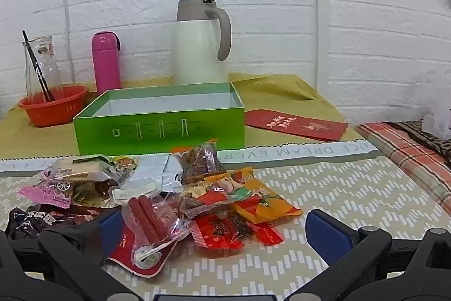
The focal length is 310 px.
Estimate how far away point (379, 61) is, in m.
0.791
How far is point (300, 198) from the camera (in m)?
0.354
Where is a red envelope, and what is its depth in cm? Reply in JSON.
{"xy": [280, 122], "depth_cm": 60.0}
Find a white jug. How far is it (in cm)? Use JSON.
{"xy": [202, 45], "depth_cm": 64.7}
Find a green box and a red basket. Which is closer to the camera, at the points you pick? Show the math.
Green box: at (160, 118), depth ≈ 46.5 cm
Red basket: at (44, 114), depth ≈ 62.2 cm
Comparison: 46.5 < 62.2
Answer: green box
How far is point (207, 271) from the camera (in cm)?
25.5
